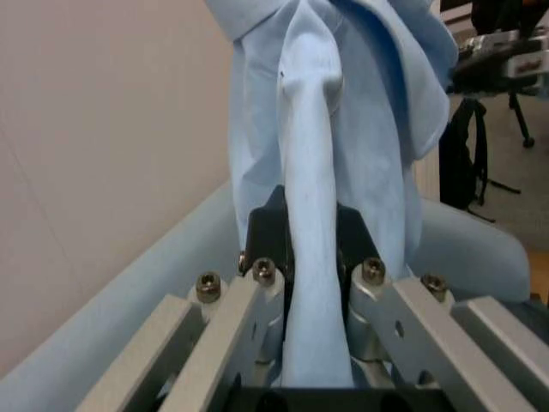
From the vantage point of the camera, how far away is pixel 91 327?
19.58 inches

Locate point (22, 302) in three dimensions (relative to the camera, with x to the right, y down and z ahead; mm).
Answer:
(-447, 127, 495)

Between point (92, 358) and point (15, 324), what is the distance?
0.487 ft

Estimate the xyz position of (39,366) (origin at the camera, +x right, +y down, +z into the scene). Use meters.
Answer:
(-0.378, 0.194, 0.449)

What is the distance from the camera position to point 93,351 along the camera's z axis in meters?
0.487

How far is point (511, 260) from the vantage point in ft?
2.128

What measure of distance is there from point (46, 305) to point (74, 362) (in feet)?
0.396

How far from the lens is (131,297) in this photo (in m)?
0.546

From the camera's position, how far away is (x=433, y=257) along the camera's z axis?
2.375 ft

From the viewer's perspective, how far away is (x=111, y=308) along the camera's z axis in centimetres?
52.2

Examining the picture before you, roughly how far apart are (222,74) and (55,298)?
0.612m

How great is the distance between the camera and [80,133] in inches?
21.63

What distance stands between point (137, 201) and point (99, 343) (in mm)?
252

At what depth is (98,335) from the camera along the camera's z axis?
0.497m

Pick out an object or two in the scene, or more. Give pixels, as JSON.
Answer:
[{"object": "light blue woven button-up shirt", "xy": [343, 104]}]
